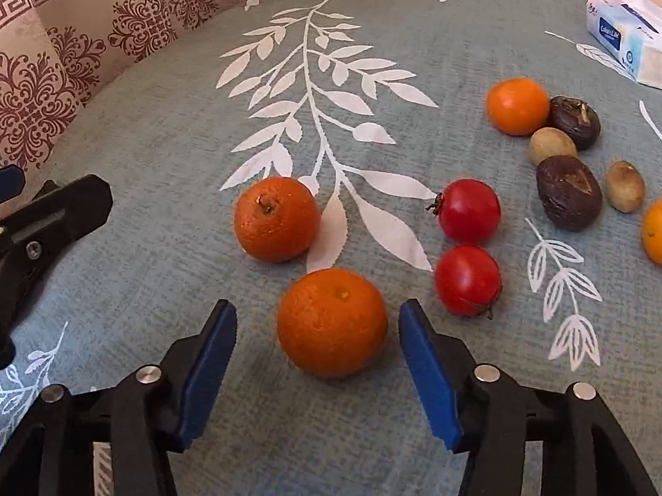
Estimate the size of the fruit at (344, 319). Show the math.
True size ~ 3.7 cm
Endpoints: (279, 336), (385, 310)
Size in the image = sqrt((385 - 279)**2 + (336 - 310)**2) = 109 px
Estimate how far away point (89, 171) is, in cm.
22.5
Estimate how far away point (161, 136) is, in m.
0.240
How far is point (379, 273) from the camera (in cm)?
14.8
